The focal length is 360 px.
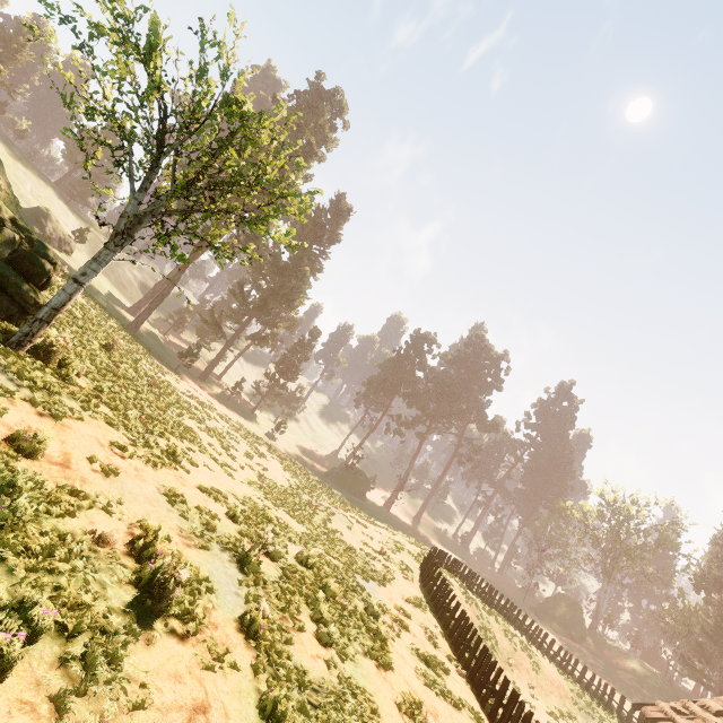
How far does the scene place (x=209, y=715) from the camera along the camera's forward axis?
4.40m

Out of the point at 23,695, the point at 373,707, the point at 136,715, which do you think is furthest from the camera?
the point at 373,707

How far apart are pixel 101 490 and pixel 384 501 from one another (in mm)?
63741

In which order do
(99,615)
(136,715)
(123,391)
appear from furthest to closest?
1. (123,391)
2. (99,615)
3. (136,715)

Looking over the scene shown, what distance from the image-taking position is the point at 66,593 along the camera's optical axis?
14.6 ft

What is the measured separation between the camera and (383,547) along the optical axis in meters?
20.2

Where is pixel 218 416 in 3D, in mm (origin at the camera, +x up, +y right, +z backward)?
(-4703, -12267, -31031)

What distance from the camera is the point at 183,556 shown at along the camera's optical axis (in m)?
7.18

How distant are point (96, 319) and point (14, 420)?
16780 millimetres

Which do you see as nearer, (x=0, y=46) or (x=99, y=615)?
(x=99, y=615)

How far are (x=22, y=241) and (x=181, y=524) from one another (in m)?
8.74

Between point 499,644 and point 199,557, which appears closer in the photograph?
point 199,557

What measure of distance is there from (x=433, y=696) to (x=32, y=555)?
31.7 ft

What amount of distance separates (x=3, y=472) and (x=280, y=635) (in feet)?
17.8

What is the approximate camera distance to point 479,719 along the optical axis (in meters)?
9.91

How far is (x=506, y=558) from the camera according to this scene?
231 ft

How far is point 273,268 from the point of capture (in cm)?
4750

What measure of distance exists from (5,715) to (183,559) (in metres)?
3.43

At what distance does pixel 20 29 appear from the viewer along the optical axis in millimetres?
50094

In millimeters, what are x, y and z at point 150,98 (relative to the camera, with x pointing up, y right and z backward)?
(5188, -4162, -7141)

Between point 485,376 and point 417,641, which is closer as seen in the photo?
point 417,641

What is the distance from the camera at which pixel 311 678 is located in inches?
244

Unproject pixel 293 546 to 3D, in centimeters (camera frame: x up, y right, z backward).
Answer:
(-638, -236, -1249)
